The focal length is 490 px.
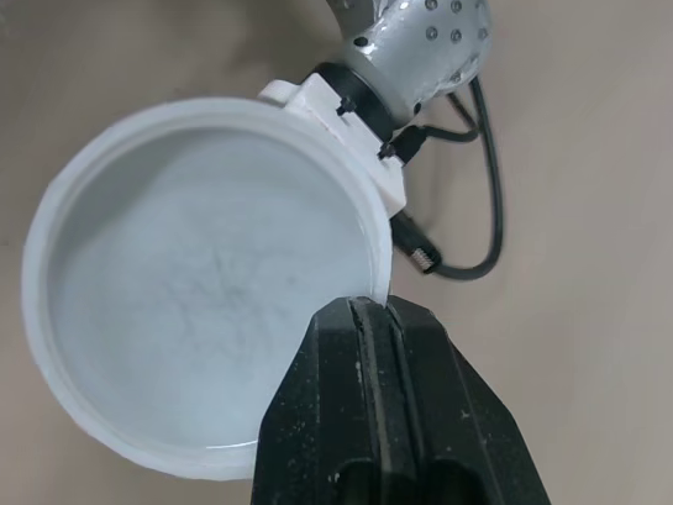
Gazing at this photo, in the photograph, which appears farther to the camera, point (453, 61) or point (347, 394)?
point (453, 61)

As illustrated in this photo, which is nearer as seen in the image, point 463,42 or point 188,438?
point 188,438

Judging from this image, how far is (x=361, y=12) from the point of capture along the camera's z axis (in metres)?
0.230

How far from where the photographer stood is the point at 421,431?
0.060m

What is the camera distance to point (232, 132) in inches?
3.81

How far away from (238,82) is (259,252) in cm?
16.5

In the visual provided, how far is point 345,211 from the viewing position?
10.4 centimetres

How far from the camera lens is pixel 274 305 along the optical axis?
11.1cm

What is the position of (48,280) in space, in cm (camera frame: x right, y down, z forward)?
(-5.6, 0.6, 9.2)

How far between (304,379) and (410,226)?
0.131m

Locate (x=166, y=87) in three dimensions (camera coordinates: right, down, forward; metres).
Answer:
(-0.082, -0.079, 0.230)

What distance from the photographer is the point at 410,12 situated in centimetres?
21.0

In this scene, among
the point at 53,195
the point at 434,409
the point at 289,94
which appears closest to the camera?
the point at 434,409

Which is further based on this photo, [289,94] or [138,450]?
[289,94]

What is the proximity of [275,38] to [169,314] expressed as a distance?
19.6cm

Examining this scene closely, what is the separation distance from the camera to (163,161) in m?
0.097

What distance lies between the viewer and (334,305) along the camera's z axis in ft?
0.290

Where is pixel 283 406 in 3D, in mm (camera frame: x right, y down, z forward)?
(-7, 21, 64)

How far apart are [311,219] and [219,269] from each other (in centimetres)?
2.4

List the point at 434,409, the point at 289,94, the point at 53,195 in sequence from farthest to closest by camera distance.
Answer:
the point at 289,94 > the point at 53,195 > the point at 434,409

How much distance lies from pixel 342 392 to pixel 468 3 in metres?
0.205

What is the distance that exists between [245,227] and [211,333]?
0.026 meters

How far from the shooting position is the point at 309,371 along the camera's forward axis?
68 mm
